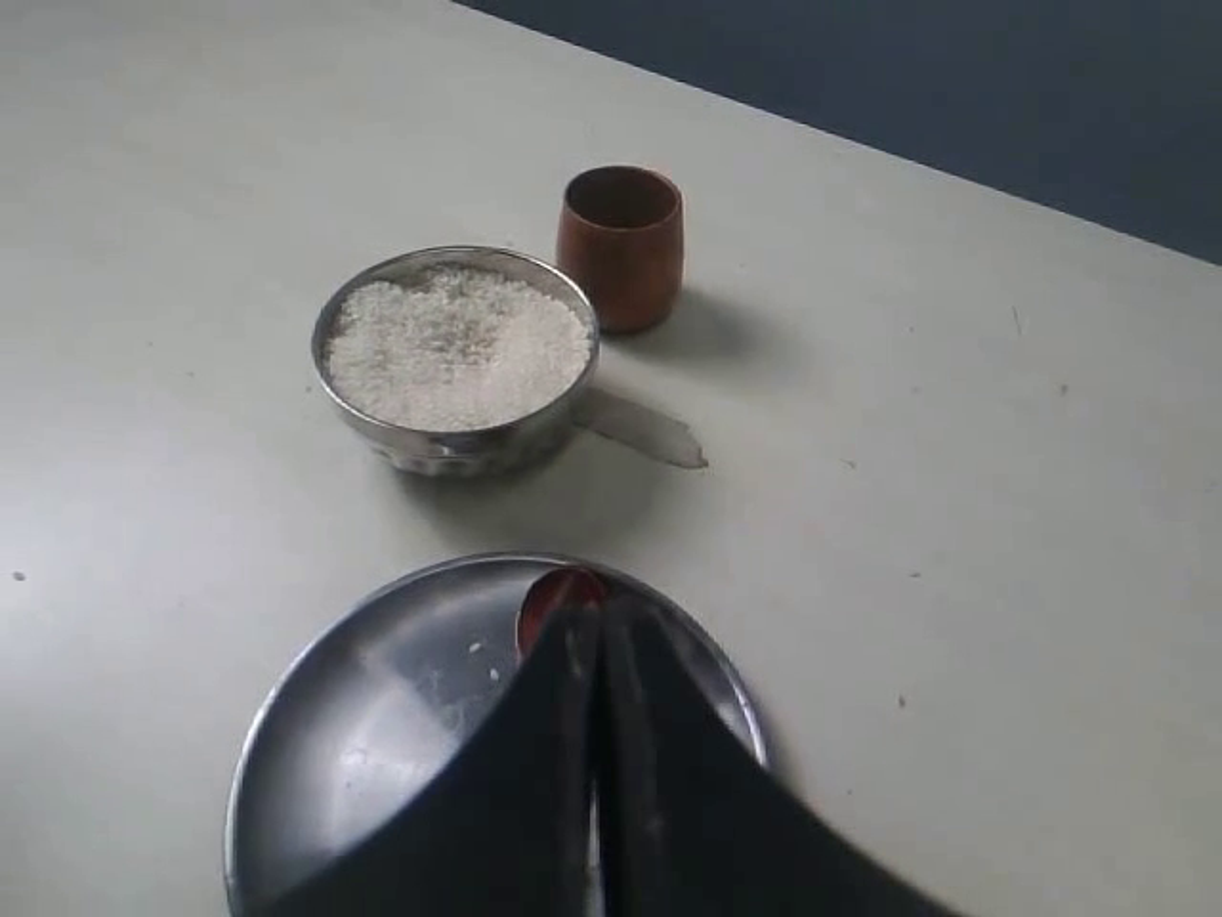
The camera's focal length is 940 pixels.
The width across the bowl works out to 13.3 centimeters.
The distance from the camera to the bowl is 42.6 centimeters.
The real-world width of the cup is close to 6.9 centimeters.
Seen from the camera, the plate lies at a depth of 38.3 centimeters.
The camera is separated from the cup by 55.9 centimeters.
